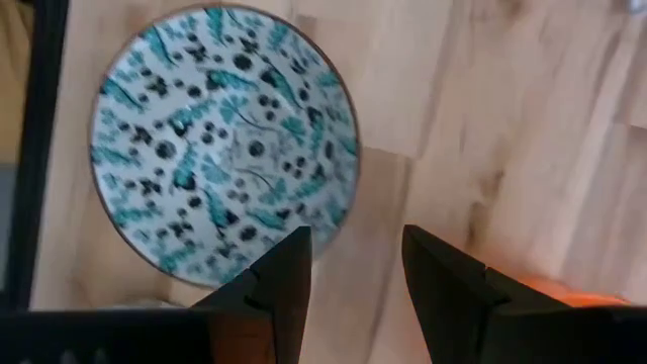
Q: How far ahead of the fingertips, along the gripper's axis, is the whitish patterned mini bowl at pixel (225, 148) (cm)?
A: 8.5 centimetres more.
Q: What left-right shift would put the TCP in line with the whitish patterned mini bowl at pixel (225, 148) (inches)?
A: 2.7 inches left to line up with the whitish patterned mini bowl at pixel (225, 148).
